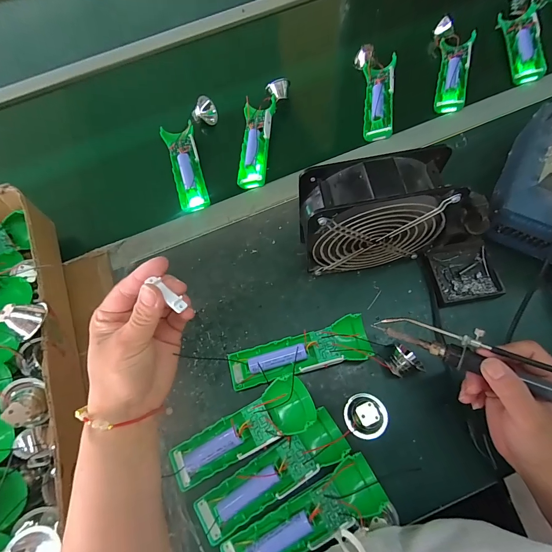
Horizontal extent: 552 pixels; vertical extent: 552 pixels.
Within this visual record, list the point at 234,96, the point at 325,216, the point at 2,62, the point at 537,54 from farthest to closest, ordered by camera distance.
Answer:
the point at 234,96 → the point at 2,62 → the point at 537,54 → the point at 325,216

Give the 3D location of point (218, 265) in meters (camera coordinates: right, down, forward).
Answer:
(-0.078, -0.014, 0.435)

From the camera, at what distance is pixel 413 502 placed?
0.319 m

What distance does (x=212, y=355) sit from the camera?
15.49 inches

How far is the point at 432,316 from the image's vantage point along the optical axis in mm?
387

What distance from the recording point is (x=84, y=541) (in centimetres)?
21.6

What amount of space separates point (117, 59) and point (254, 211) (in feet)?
1.546

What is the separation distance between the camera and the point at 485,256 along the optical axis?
1.277ft

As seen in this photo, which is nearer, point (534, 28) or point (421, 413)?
point (421, 413)

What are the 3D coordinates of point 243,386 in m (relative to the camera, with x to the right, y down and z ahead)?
(-0.036, 0.125, 0.365)

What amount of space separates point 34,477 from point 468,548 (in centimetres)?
37.4

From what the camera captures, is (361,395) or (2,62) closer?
(361,395)

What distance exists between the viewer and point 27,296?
1.201 feet

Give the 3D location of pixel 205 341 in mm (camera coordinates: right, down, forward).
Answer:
(-86, 81, 400)

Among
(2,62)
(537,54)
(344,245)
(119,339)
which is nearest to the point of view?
(119,339)

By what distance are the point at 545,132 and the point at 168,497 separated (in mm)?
558

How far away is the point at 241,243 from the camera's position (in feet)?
1.451

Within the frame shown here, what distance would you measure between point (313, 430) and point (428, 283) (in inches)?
8.73

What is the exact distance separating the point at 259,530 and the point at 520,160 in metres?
0.472

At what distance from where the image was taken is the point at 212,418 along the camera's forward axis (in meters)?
0.366

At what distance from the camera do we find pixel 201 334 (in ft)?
1.324

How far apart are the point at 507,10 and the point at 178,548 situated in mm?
806

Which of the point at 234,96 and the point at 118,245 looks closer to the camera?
the point at 118,245
